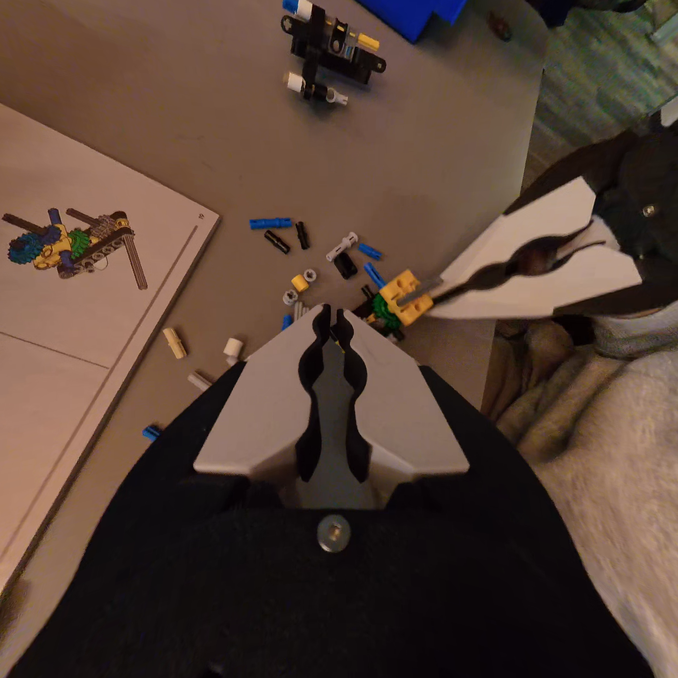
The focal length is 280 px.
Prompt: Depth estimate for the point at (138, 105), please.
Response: Approximately 15.6 centimeters

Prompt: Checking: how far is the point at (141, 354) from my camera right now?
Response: Approximately 13.3 centimeters

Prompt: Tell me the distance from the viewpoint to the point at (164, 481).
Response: Approximately 6.2 centimeters

